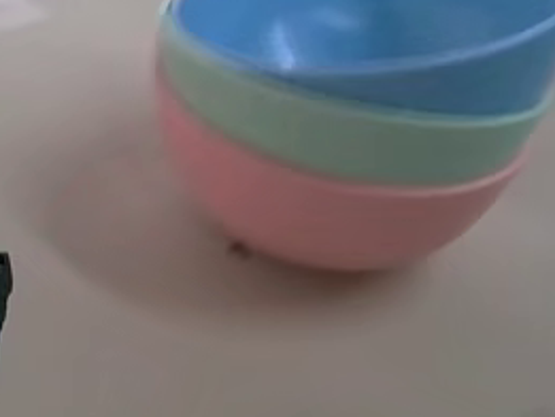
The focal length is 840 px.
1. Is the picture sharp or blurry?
Rather blurry and soft.
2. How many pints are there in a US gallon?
8 pints
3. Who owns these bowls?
The photo can't tell me that.
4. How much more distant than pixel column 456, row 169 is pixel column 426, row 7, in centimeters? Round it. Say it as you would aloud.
Eight centimetres.
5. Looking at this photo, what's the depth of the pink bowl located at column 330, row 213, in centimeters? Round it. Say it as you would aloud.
Twenty-six centimetres.
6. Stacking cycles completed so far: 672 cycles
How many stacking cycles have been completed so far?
672 cycles
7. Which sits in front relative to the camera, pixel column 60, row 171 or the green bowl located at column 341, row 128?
The green bowl located at column 341, row 128.
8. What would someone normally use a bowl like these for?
It's normally used for holding or serving food.
